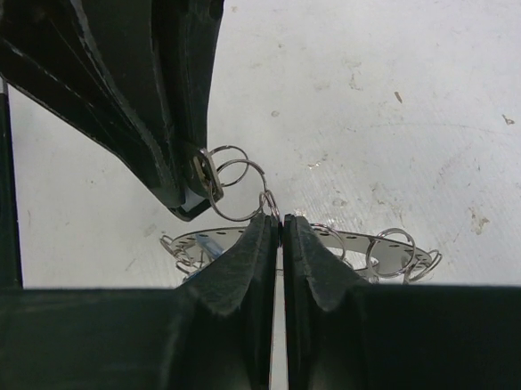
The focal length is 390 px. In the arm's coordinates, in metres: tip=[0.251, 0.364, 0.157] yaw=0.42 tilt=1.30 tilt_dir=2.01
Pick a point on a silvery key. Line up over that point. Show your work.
Silvery key: pixel (205, 169)
Where the gripper would land: (300, 285)
Error right in the picture ~ -0.023 m
Error up in the picture ~ 0.014 m
Picture right, in the arm's axes = (cos(yaw), sin(yaw)) = (cos(0.42), sin(0.42)) = (0.913, 0.408)
Picture up, in the arm's axes = (-sin(yaw), cos(yaw)) = (-0.408, 0.913)
Move = error right * picture right + error up * picture up = -0.023 * (0.913, 0.408) + 0.014 * (-0.408, 0.913) = (-0.027, 0.003) m
New position = tip + move = (0.251, 0.364) + (-0.027, 0.003) = (0.224, 0.367) m
Distance to move = sqrt((-0.027)**2 + 0.003**2) = 0.027 m
Lined up already (within 0.02 m)? 0.027 >= 0.02, so no
